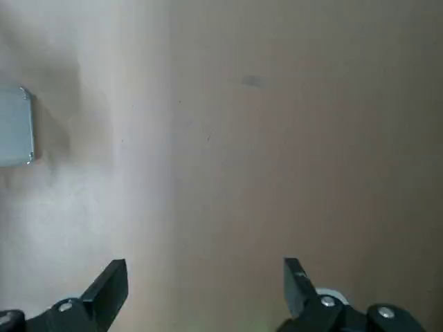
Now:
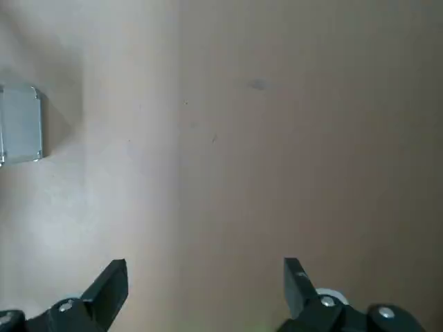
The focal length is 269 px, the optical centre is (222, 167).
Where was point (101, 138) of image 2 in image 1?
[95, 139]
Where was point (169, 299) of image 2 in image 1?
[168, 299]
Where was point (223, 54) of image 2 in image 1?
[217, 50]
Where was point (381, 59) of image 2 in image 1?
[381, 52]
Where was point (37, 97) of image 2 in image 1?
[27, 98]
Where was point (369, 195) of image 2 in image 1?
[369, 192]
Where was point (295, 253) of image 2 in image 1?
[294, 253]
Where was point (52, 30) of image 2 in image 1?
[43, 30]
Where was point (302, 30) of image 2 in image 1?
[298, 23]
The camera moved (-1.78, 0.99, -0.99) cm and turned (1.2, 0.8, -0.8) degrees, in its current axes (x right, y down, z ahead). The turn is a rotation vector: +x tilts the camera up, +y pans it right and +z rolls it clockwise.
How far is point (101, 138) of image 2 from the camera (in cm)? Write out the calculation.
Match in image 1: (95, 139)
Lens distortion: small
Without the rotation = (95, 139) rotated by (-1.2, -0.8, 0.8) degrees = (91, 143)
Disparity in x = 91 - 101 = -10 px
Pixels from centre = 91 - 222 = -131 px
Depth = (focal length * move right - pixels from centre * move ahead) / disparity = (269 * (-1.78) - (-131) * (-0.99)) / (-10) = (-478.82 - 129.69) / (-10) = -608.51 / (-10) = 60.9 cm
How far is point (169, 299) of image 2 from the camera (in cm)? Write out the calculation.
Match in image 1: (168, 299)
Lens distortion: small
Without the rotation = (168, 299) rotated by (-1.2, -0.8, 0.8) degrees = (162, 306)
Disparity in x = 162 - 169 = -7 px, too small to triangulate
Depth ~ 65.6 cm
